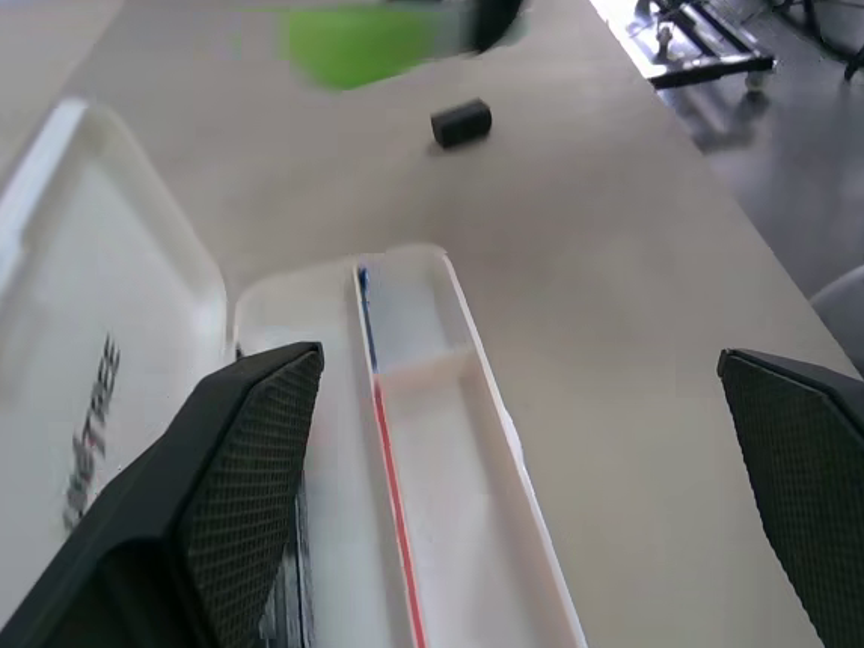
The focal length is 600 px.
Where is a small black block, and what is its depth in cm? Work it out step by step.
Location: (460, 122)
Endpoints: (434, 133), (490, 115)
Size in the image = sqrt((490 - 434)^2 + (133 - 115)^2) = 59 px
True size: about 3.2 cm
Distance from the camera = focal length * true size / size in the image = 600 * 3.2 / 59 = 32.5 cm
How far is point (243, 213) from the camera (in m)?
0.301
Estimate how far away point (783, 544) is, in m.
0.081
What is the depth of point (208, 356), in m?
0.214
